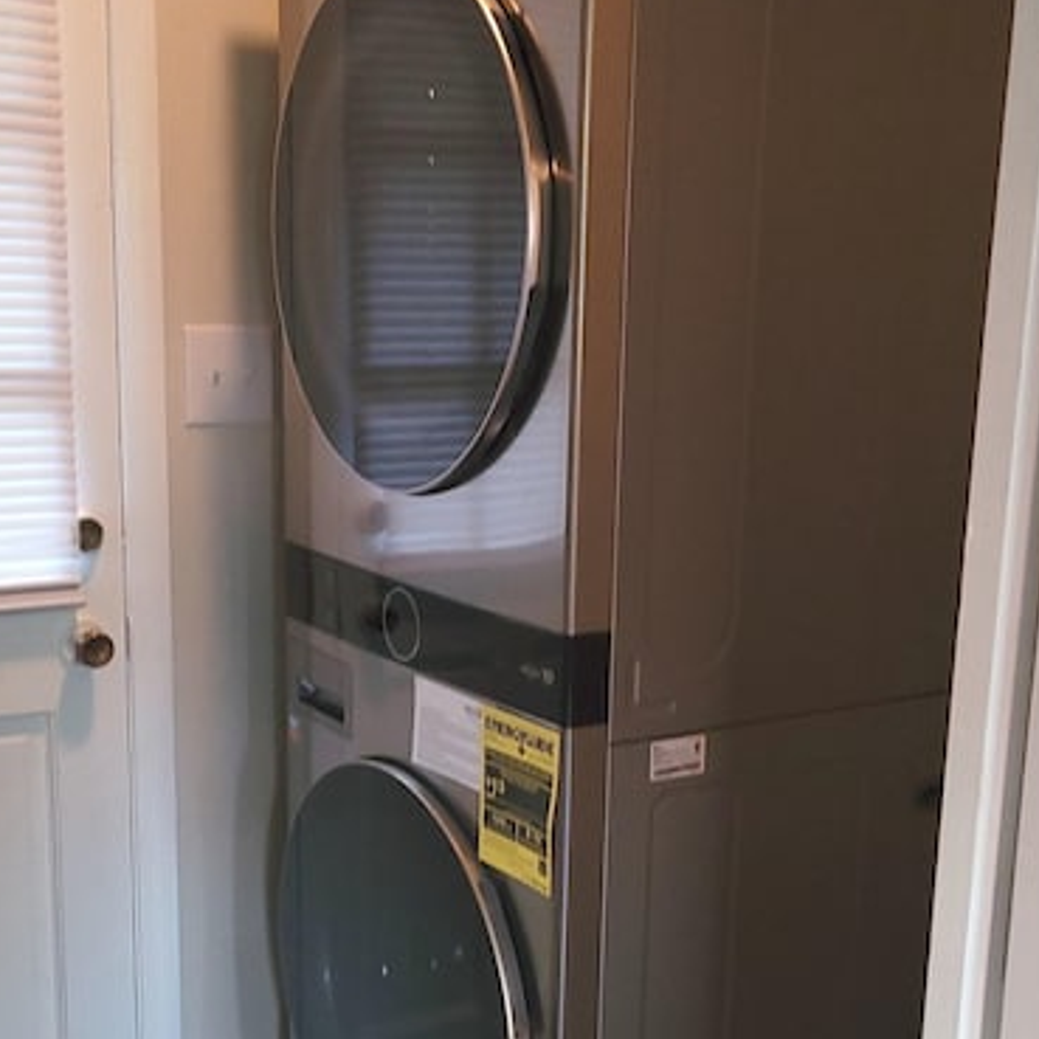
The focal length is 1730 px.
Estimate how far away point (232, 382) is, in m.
2.346
